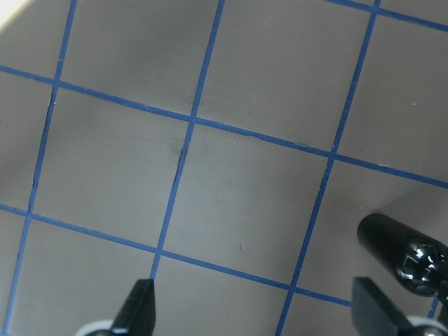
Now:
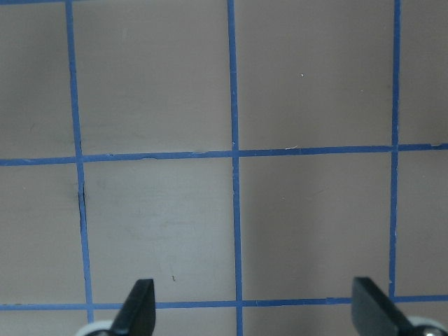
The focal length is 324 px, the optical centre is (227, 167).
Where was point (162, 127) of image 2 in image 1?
[274, 113]
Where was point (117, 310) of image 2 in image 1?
[182, 262]
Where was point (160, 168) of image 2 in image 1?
[261, 148]
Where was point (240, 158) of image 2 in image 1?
[335, 161]
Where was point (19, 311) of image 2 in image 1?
[94, 237]
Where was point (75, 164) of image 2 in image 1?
[187, 123]
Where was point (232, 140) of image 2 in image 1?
[333, 143]
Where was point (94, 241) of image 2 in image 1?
[182, 195]
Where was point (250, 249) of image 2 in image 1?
[318, 244]
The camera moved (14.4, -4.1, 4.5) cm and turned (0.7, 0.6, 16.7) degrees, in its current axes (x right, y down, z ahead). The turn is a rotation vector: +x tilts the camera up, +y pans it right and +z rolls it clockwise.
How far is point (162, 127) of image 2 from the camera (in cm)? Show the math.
Same point in image 1: (274, 113)
Lens distortion: small
With the camera's turn undone = (274, 113) rotated by (-0.7, -0.6, -16.7) degrees = (254, 106)
Shift in x = 254 - 162 = 92 px
Pixels from centre = 254 - 227 = 27 px
Depth = (focal length × move right - pixels from centre × move ahead) / shift = (324 × 14.4 - 27 × 4.5) / 92 = (4665.6 - 121.5) / 92 = 4544.1 / 92 = 49.4 cm
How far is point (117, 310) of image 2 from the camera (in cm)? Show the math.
Same point in image 1: (182, 262)
Lens distortion: small
With the camera's turn undone = (182, 262) rotated by (-0.7, -0.6, -16.7) degrees = (208, 276)
Shift in x = 208 - 117 = 91 px
Pixels from centre = 208 - 227 = -19 px
Depth = (focal length × move right - pixels from centre × move ahead) / shift = (324 × 14.4 - (-19) × 4.5) / 91 = (4665.6 - (-85.5)) / 91 = 4751.1 / 91 = 52.2 cm
